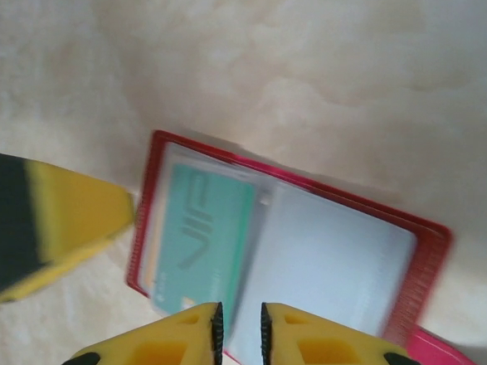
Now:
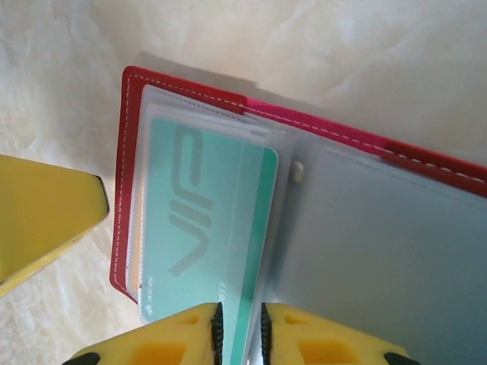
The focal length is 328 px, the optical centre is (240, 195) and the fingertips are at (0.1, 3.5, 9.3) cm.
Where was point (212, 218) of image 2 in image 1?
[213, 227]
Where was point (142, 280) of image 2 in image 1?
[155, 276]
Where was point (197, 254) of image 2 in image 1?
[201, 252]
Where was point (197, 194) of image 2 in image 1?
[202, 212]
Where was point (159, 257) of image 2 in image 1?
[171, 257]
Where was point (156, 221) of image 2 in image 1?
[170, 232]
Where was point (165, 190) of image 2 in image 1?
[179, 210]
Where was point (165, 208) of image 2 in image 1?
[178, 222]
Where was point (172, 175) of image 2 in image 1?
[185, 200]
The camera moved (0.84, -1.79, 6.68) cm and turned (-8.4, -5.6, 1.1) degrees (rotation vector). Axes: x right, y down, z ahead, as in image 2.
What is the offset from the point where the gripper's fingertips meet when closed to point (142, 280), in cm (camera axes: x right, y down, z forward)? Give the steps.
Same point in image 1: (155, 276)
Lens distortion: small
Without the rotation = (155, 276) rotated by (8.4, 5.6, -1.1) degrees = (191, 227)
Disparity in y = 227 - 280 = -53 px
Pixels from centre = 227 - 195 = 32 px
Depth = (focal length · move down - pixels from centre · move ahead) / disparity = (328 · (-1.79) - 32 · 6.68) / (-53) = (-587.12 - 213.76) / (-53) = -800.88 / (-53) = 15.1 cm
Right of the camera = (x - centre x) · depth / focal length = (142 - 240) · 15.1 / 328 = -4.5 cm
Down from the camera = (y - centre y) · depth / focal length = (280 - 195) · 15.1 / 328 = 3.9 cm
Offset = (right, down, depth) - fingertips = (-4.5, 3.9, 15.1) - (0.1, 3.5, 9.3) = (-4.6, 0.4, 5.8) cm
Would closing now pinch that exact spot? no
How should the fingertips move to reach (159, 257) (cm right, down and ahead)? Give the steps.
Same point in image 1: (171, 257)
Lens distortion: small
Without the rotation = (171, 257) rotated by (8.4, 5.6, -1.1) degrees = (206, 209)
Disparity in y = 209 - 257 = -48 px
Pixels from centre = 209 - 195 = 14 px
Depth = (focal length · move down - pixels from centre · move ahead) / disparity = (328 · (-1.79) - 14 · 6.68) / (-48) = (-587.12 - 93.52) / (-48) = -680.64 / (-48) = 14.2 cm
Right of the camera = (x - centre x) · depth / focal length = (159 - 240) · 14.2 / 328 = -3.5 cm
Down from the camera = (y - centre y) · depth / focal length = (257 - 195) · 14.2 / 328 = 2.7 cm
Offset = (right, down, depth) - fingertips = (-3.5, 2.7, 14.2) - (0.1, 3.5, 9.3) = (-3.6, -0.8, 4.9) cm
Would closing now pinch that exact spot? no
